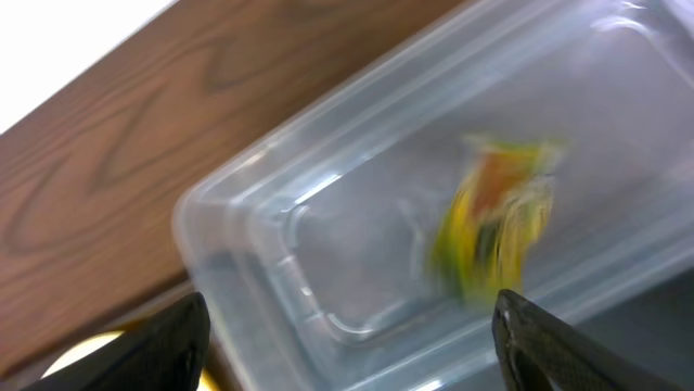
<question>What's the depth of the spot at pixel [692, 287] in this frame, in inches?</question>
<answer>~8.4 in</answer>
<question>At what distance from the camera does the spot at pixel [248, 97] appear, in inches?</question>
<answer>~11.6 in</answer>
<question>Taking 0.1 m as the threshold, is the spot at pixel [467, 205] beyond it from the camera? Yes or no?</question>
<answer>Yes</answer>
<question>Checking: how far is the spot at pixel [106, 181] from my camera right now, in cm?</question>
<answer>~31.3 cm</answer>
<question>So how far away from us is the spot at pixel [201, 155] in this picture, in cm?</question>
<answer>~29.6 cm</answer>
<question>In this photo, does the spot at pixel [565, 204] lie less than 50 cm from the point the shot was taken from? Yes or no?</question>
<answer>Yes</answer>
